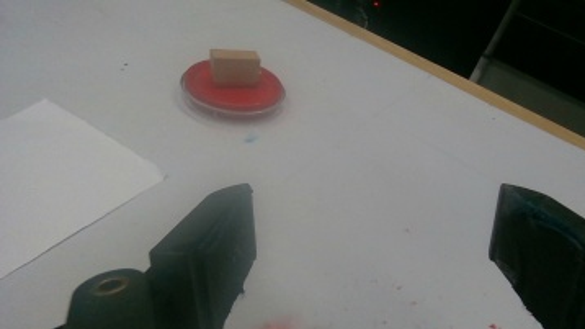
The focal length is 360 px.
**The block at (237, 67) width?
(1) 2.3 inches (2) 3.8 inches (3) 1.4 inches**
3

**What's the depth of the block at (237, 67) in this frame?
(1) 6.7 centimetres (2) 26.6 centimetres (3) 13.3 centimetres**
2

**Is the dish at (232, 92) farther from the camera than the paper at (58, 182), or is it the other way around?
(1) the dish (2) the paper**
1

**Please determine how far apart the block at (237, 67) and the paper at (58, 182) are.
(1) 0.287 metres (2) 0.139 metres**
2

